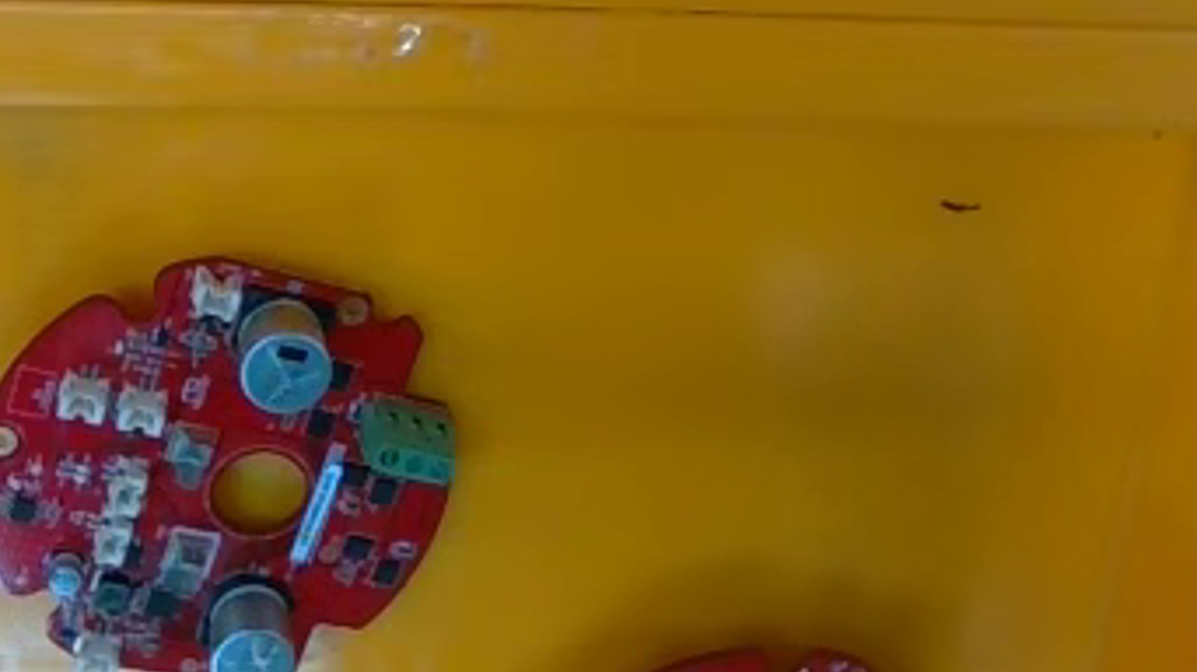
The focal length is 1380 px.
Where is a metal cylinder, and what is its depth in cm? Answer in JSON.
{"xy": [250, 642], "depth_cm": 26.3}
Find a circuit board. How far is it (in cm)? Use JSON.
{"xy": [103, 463], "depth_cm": 25.8}
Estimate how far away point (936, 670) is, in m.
0.300
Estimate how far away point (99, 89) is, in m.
0.187
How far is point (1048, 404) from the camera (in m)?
0.282
